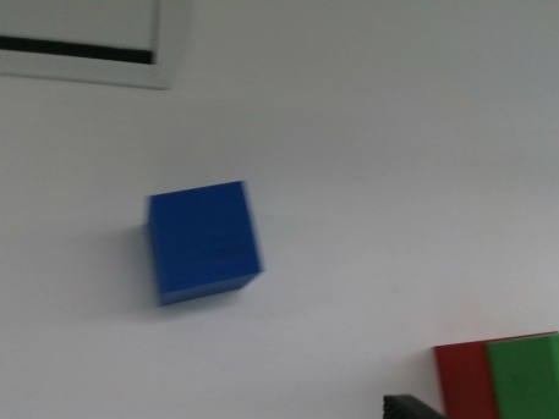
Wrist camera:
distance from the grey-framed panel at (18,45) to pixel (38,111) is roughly 4.2 centimetres
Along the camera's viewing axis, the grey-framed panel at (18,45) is 31.9 centimetres out.
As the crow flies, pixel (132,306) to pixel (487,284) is 19.5 centimetres.
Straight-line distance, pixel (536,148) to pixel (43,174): 28.1 centimetres.
